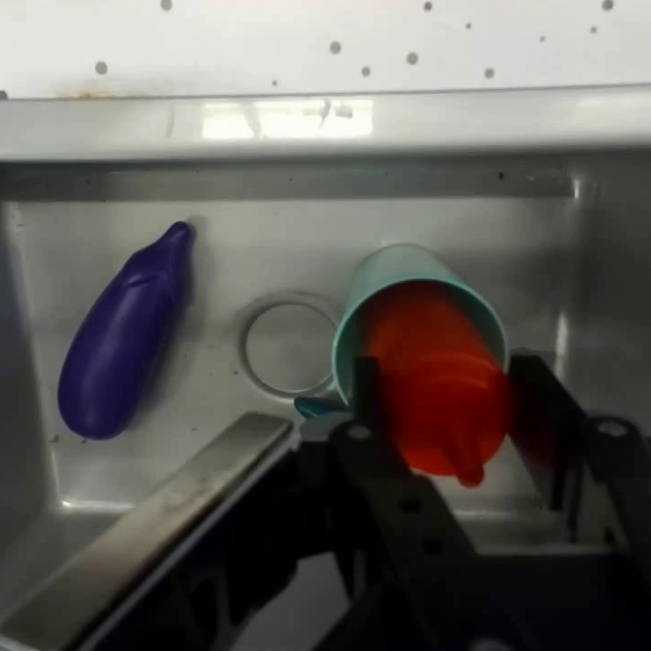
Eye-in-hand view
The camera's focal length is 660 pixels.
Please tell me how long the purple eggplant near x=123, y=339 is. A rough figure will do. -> 88 mm.
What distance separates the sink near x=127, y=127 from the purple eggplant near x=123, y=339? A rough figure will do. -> 97 mm.
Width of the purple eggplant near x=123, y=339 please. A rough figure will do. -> 31 mm.
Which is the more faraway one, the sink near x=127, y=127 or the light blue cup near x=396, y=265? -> The light blue cup.
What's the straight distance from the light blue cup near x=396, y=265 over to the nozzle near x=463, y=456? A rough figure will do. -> 77 mm.
